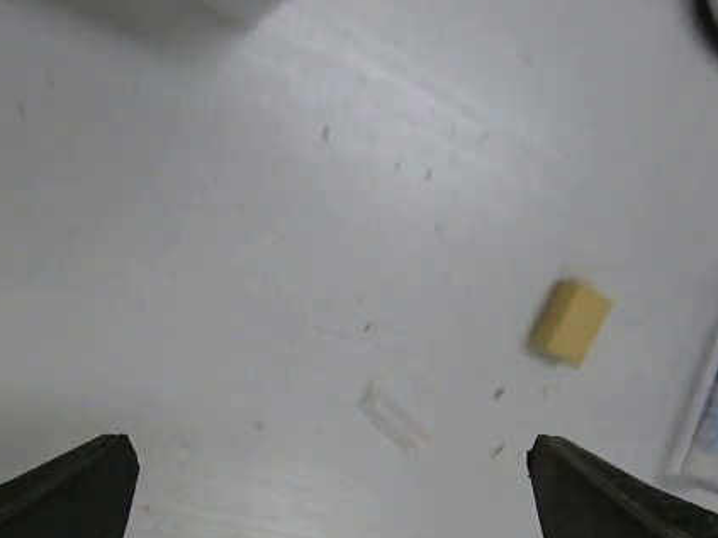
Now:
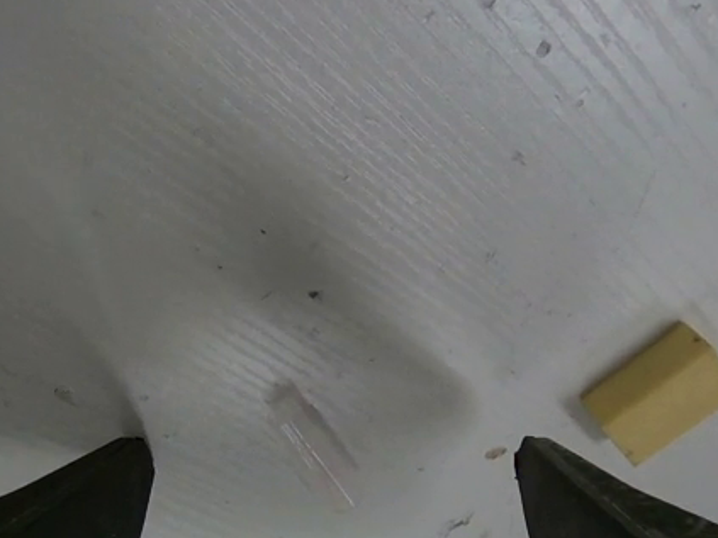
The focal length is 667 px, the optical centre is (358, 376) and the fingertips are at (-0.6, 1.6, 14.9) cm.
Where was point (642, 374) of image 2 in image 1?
[554, 312]
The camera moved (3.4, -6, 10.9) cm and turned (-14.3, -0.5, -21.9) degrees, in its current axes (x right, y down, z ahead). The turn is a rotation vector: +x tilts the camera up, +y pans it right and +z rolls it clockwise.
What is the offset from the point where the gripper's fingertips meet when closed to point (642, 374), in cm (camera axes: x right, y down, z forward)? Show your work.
Same point in image 1: (554, 312)
Lens distortion: small
With the camera's turn undone = (554, 312) rotated by (14.3, 0.5, 21.9) degrees = (611, 225)
Disparity in y = 225 - 374 = -149 px
Pixels from centre = 225 - 376 = -151 px
Depth = (focal length * move down - pixels from centre * move ahead) / disparity = (667 * (-6) - (-151) * 10.9) / (-149) = (-4002 - (-1645.9)) / (-149) = -2356.1 / (-149) = 15.8 cm
Right of the camera = (x - centre x) * depth / focal length = (642 - 358) * 15.8 / 667 = 6.7 cm
Down from the camera = (y - centre y) * depth / focal length = (374 - 376) * 15.8 / 667 = 0.0 cm
From the fingertips = (right, down, depth) - fingertips = (6.7, 0.0, 15.8) - (-0.6, 1.6, 14.9) = (7.3, -1.6, 0.9) cm
Between the fingers? no
